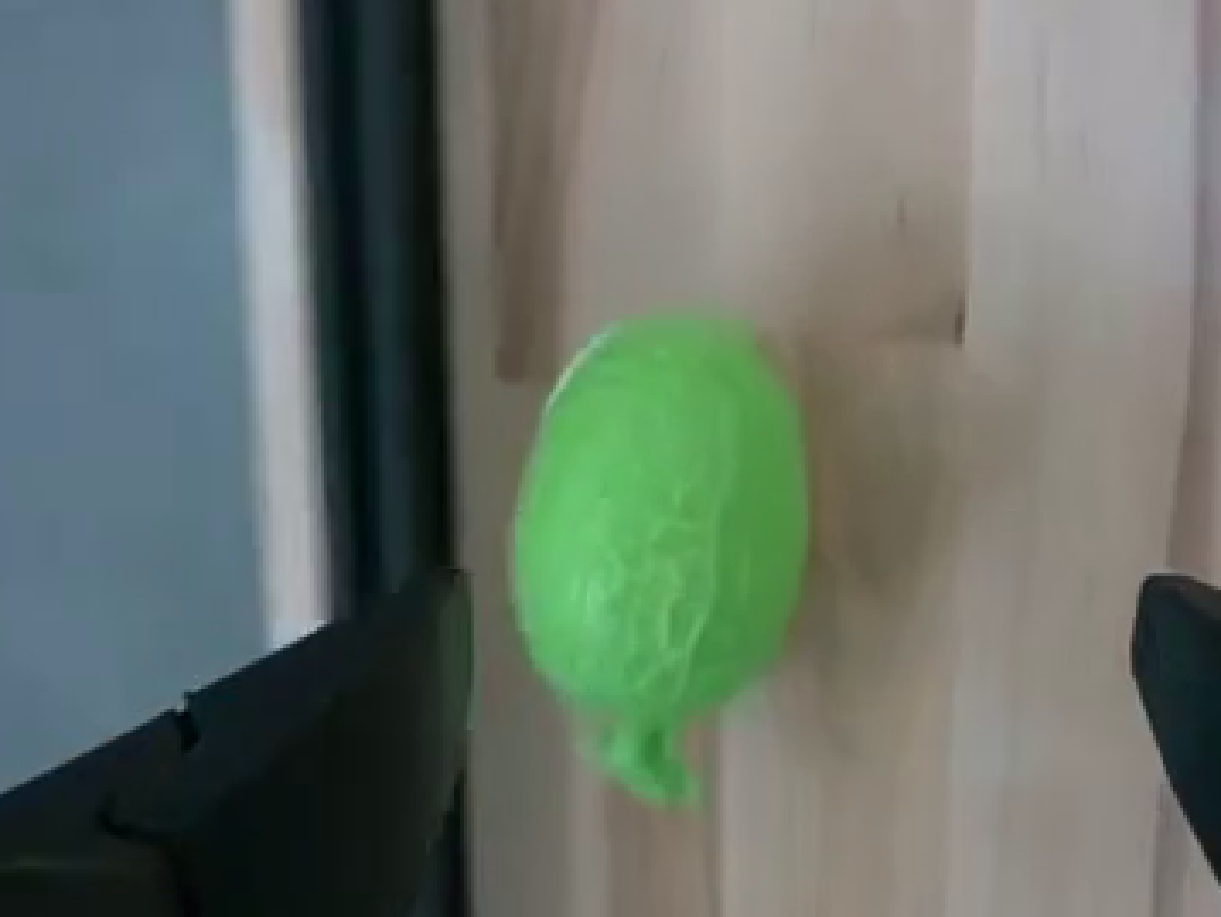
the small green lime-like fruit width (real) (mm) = 46
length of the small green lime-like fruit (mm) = 85
